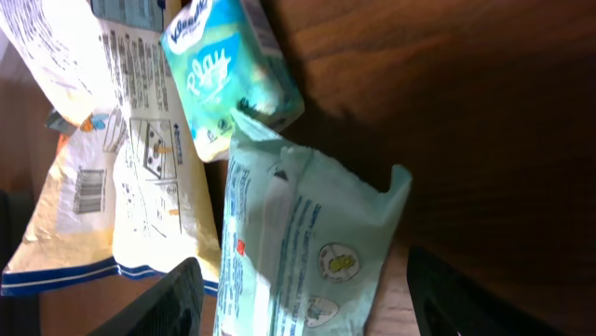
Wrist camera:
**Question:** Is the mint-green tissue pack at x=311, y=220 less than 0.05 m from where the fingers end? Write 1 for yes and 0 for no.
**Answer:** 1

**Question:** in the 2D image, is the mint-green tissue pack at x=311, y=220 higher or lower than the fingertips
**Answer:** higher

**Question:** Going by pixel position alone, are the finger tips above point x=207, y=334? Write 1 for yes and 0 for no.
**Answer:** 1

